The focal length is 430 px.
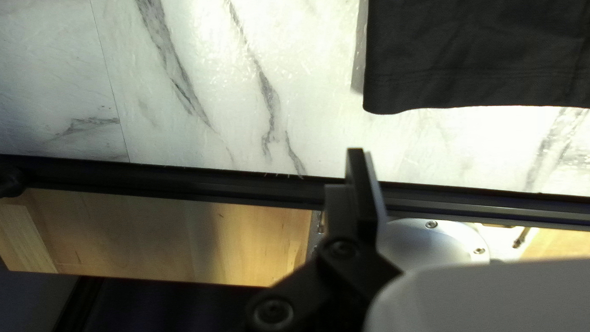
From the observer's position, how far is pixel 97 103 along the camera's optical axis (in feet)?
0.958

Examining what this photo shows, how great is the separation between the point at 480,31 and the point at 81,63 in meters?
0.234

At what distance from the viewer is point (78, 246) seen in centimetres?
40.8

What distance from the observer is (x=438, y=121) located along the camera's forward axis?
290 millimetres

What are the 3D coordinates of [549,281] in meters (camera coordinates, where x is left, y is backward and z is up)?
(-0.045, -0.077, -0.020)

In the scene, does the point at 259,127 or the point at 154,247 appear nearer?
the point at 259,127

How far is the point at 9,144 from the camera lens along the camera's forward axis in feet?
1.044

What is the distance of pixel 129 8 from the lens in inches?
9.80

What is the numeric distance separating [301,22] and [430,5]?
7.0cm

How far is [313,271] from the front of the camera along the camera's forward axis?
10.8cm

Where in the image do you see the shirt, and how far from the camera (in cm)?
(525, 21), 23.7 cm

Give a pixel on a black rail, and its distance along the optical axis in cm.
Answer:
[162,182], 32.4 cm

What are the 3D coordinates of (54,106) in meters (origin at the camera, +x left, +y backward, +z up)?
(0.157, -0.295, 0.039)

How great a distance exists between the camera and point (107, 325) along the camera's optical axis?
0.639 metres

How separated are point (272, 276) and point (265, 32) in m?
0.251

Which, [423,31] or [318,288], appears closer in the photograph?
[318,288]

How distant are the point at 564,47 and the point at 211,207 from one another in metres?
0.271

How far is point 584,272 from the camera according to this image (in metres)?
0.078

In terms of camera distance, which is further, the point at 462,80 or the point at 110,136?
the point at 110,136
